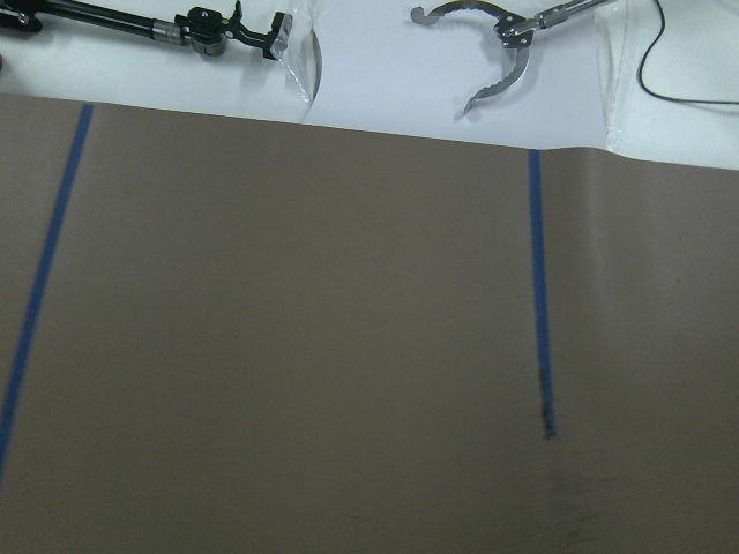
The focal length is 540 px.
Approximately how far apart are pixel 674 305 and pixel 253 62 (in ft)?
1.645

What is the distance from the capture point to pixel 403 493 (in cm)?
39.3

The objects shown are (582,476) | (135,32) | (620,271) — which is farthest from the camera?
(135,32)

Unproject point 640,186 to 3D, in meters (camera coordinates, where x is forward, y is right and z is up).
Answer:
(0.485, 0.244, 0.085)

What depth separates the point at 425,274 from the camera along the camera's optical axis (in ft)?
1.470

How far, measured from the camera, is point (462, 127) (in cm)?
60.1

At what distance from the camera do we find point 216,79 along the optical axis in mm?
606

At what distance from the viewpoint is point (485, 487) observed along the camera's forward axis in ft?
1.305

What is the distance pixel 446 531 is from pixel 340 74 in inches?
19.01

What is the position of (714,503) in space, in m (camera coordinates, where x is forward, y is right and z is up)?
(0.402, 0.259, -0.168)

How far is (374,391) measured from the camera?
41.5 centimetres

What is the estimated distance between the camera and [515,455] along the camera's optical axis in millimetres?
406

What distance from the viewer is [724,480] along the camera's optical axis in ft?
1.337

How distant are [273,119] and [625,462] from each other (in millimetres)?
474

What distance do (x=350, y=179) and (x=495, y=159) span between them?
0.133m

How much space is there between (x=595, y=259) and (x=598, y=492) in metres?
0.188

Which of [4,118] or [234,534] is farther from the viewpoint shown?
[4,118]

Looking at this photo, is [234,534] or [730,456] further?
[730,456]

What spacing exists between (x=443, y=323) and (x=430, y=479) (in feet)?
0.392

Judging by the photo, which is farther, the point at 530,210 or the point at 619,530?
the point at 530,210

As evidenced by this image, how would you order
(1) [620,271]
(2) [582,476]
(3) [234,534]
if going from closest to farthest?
1. (3) [234,534]
2. (2) [582,476]
3. (1) [620,271]

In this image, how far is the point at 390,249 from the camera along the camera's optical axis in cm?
45.3

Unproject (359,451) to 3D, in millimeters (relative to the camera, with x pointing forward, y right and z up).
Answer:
(401, -8, -128)
